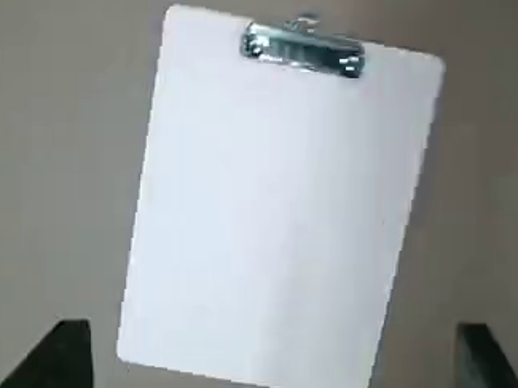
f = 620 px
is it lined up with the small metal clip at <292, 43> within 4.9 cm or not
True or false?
false
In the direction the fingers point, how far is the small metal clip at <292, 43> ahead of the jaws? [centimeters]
33.9 cm
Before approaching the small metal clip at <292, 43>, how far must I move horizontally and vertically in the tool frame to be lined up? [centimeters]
left by 1.1 cm, up by 7.7 cm
